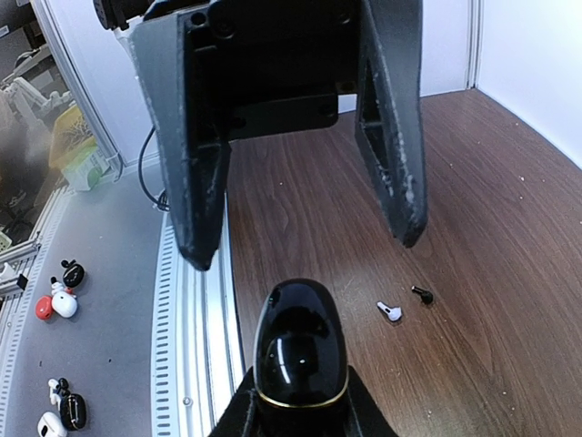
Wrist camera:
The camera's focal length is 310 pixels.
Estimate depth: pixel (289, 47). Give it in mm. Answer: 100 millimeters
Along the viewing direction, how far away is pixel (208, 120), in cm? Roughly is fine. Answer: 10 centimeters
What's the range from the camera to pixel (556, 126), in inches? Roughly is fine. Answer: 20 inches
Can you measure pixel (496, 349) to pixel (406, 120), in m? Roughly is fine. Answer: 0.35 meters
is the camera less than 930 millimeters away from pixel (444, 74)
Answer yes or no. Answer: yes
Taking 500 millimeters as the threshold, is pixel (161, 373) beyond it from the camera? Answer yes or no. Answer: no
